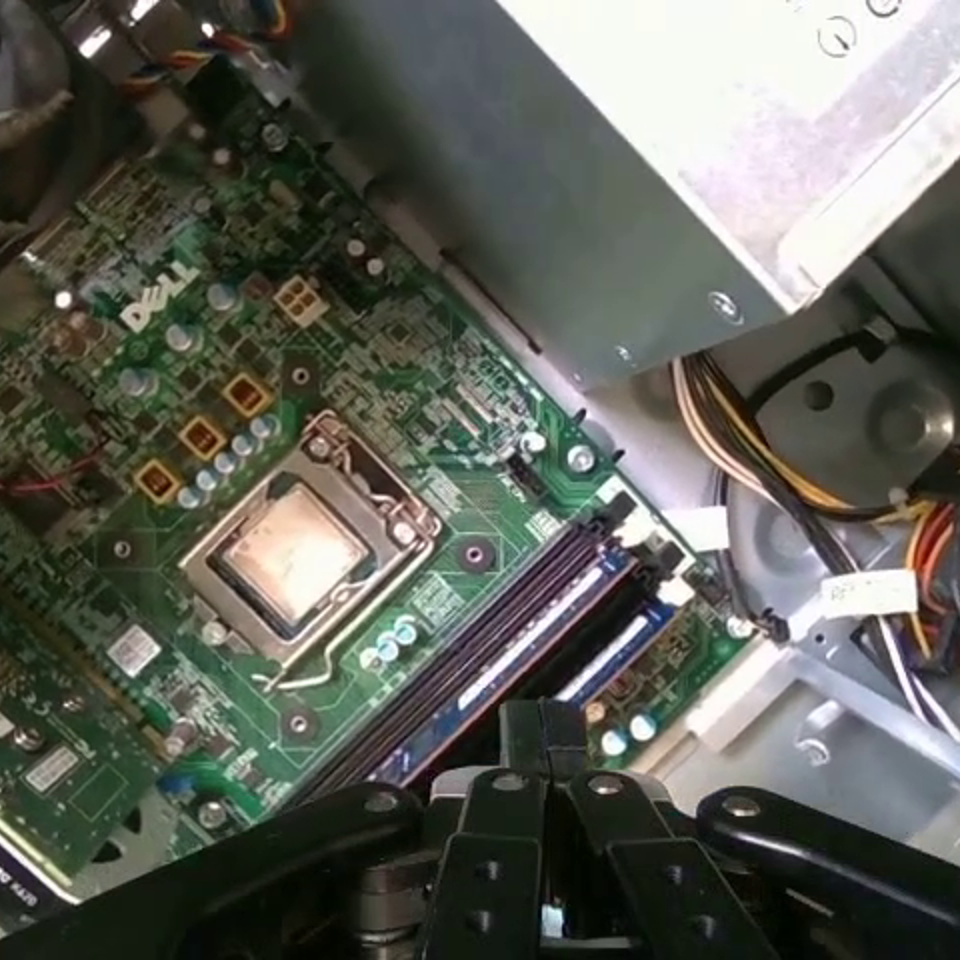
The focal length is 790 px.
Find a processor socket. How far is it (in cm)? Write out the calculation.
Position in the image: (325, 539)
Edges: (234, 630), (388, 468)
Apparent size = √((388 − 234)² + (630 − 468)²) = 224 px
Real size ≈ 6.7 cm
Depth = focal length × real size / apparent size = 790 × 6.7 / 224 = 23.6 cm
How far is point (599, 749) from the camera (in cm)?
24.0
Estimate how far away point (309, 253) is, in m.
0.235
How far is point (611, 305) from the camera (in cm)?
15.5
